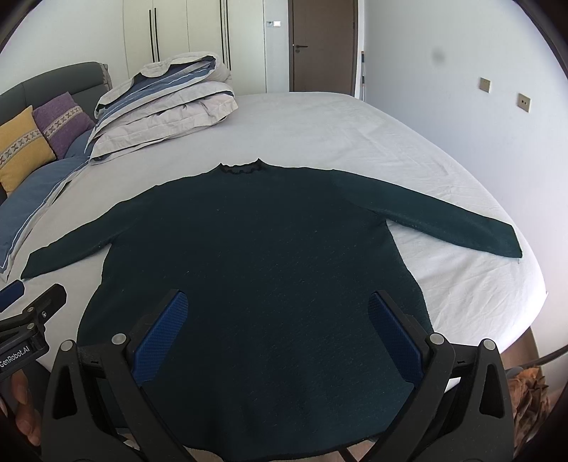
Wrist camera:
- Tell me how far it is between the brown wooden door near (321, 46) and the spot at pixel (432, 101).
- My estimate is 172.7 centimeters.
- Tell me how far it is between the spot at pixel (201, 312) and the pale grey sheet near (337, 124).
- My estimate is 81.0 centimeters.
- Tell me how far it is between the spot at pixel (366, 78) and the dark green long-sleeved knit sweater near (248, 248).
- My estimate is 287.5 centimeters.
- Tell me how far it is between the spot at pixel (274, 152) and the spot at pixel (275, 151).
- My estimate is 1.1 centimeters.
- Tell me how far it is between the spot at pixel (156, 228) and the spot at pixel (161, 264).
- My estimate is 8.9 centimeters.
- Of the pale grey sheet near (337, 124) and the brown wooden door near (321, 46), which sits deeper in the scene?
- The brown wooden door is deeper.
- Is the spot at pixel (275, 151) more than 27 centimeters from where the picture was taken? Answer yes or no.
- Yes.
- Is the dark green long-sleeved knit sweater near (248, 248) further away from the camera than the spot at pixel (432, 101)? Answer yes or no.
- No.
